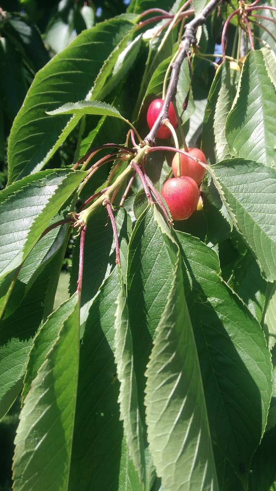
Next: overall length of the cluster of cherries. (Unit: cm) 5.8 centimeters
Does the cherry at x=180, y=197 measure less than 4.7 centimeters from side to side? yep
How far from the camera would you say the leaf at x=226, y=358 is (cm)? 23.5 centimeters
